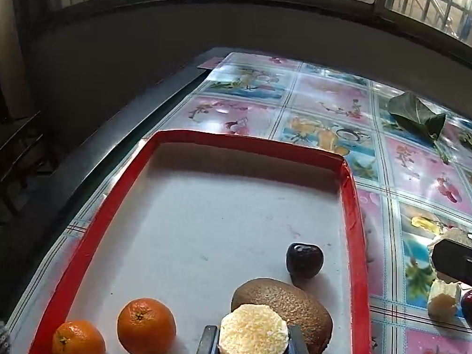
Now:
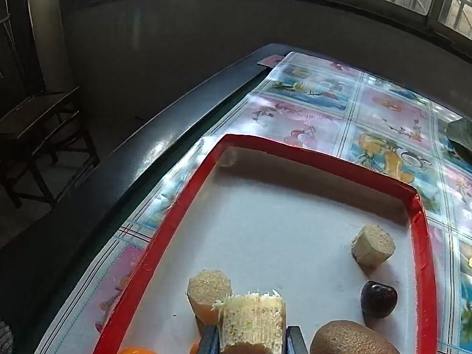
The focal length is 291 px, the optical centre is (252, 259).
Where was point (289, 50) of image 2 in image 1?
[229, 51]
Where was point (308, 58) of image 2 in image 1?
[247, 56]
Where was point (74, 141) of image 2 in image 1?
[40, 165]
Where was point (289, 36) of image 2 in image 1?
[239, 39]
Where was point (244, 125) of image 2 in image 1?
[178, 124]
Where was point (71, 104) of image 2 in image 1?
[35, 128]
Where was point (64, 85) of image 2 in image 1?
[27, 111]
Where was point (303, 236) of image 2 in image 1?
[230, 212]
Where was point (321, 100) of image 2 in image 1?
[257, 93]
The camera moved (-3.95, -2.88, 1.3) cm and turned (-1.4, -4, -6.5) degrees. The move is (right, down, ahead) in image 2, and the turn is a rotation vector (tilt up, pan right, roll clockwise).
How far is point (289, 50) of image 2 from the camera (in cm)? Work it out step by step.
Same point in image 1: (229, 51)
Lens distortion: too large to triangulate
Depth by eye ≈ 52.8 cm
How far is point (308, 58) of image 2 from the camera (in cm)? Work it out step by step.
Same point in image 1: (247, 56)
Lens distortion: too large to triangulate
Depth by eye ≈ 47.3 cm
